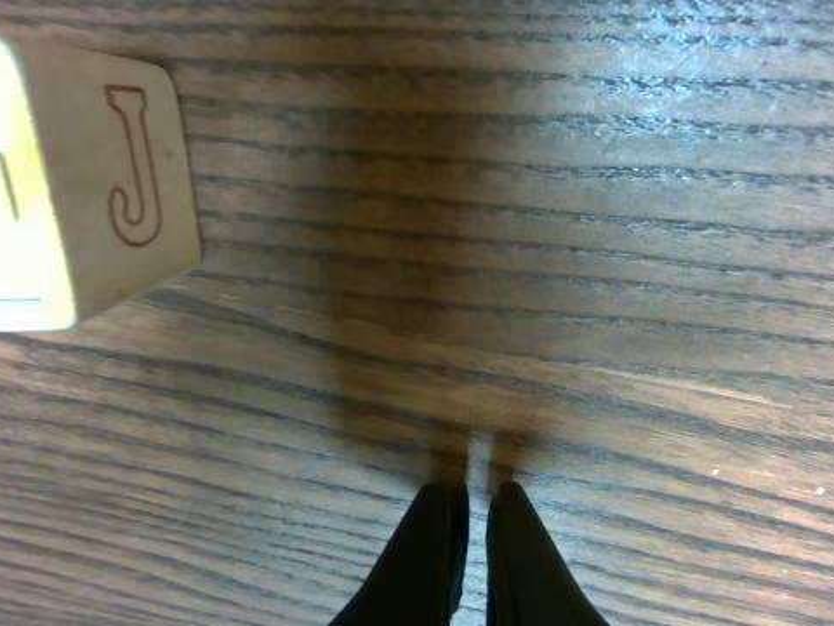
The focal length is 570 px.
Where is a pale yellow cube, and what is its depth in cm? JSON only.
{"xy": [47, 214], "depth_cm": 5.8}
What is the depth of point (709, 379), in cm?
9.3
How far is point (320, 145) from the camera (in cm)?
8.4
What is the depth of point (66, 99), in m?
0.061
